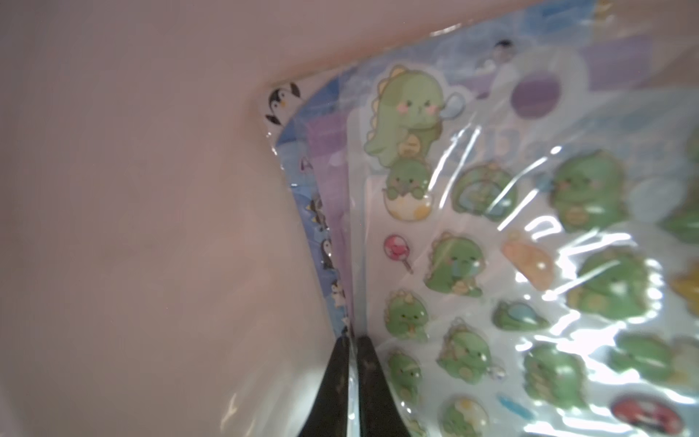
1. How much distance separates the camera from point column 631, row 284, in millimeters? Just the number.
65
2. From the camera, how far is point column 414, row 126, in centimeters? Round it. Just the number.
7
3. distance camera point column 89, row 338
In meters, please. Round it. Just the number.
0.11
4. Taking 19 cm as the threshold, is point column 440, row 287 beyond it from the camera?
No
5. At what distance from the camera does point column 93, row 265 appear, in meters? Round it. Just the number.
0.11
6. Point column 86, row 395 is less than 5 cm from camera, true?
No
